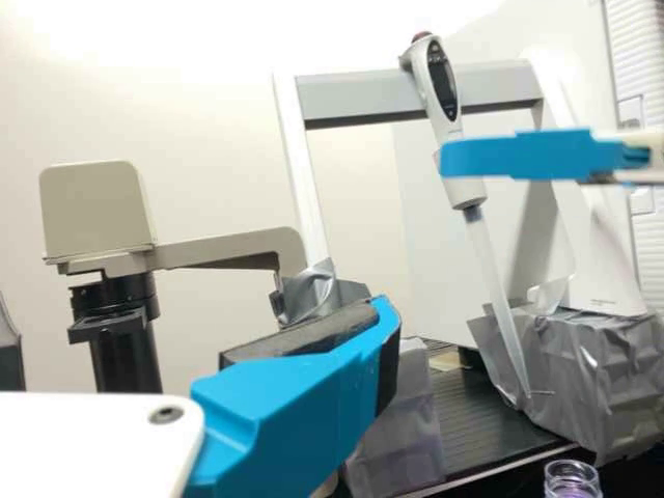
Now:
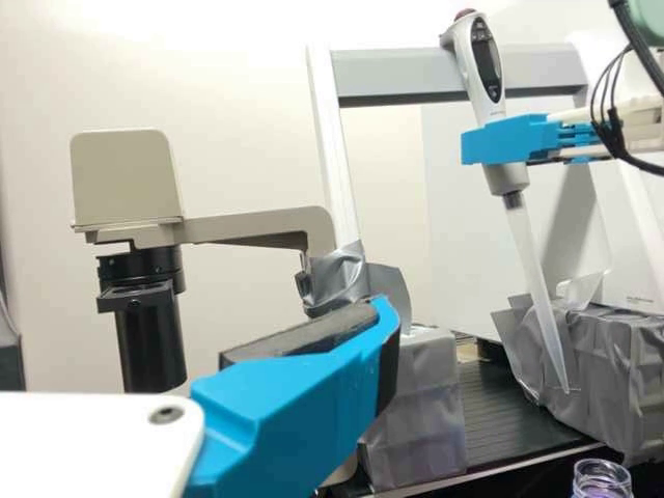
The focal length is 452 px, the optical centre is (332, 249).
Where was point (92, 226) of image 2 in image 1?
[64, 258]
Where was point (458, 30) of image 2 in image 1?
[415, 52]
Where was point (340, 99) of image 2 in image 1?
[306, 122]
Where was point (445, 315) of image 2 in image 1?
[426, 324]
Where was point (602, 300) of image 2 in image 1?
[569, 303]
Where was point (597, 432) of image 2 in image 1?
[570, 433]
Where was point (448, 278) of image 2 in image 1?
[426, 288]
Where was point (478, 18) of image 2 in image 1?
[433, 41]
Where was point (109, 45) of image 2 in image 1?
[83, 72]
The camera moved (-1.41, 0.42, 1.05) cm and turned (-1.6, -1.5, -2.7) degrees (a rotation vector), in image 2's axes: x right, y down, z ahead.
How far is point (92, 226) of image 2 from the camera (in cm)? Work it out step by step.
In image 1: (64, 258)
Lens distortion: small
Without the rotation = (64, 258) rotated by (1.6, 1.5, 2.7) degrees = (80, 233)
Parallax in x = 80 − 92 = -12 px
Pixels from centre = 80 − 332 = -252 px
Depth = (focal length × move right − pixels from centre × move ahead) / parallax = (452 × (-1.41) − (-252) × 1.05) / (-12) = (-637.32 − (-264.6)) / (-12) = -372.72 / (-12) = 31.1 cm
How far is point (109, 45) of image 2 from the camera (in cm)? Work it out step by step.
In image 1: (83, 72)
Lens distortion: small
Without the rotation = (83, 72) rotated by (1.6, 1.5, 2.7) degrees = (104, 49)
Parallax in x = 104 − 109 = -5 px, too small to triangulate
Estimated depth ≈ 94.6 cm
